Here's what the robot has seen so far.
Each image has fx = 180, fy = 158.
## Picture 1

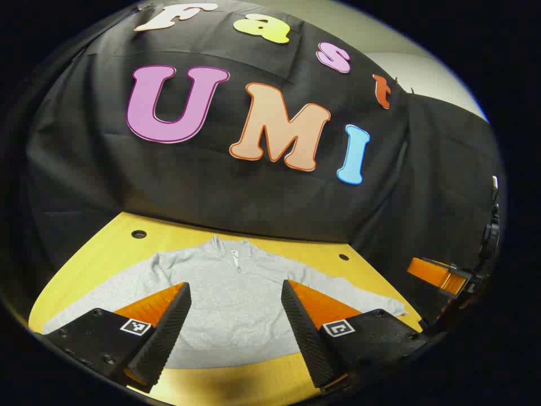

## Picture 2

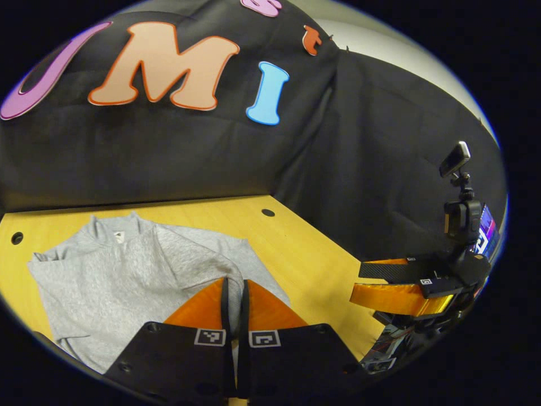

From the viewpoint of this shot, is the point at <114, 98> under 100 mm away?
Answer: No
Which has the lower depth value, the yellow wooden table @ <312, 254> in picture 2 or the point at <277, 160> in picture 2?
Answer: The yellow wooden table @ <312, 254> in picture 2 sits closer.
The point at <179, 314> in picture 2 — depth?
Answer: That's 73 mm.
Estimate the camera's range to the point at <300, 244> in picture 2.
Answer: I'd estimate 531 mm.
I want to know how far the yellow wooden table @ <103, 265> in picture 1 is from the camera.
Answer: Somewhere near 270 mm.
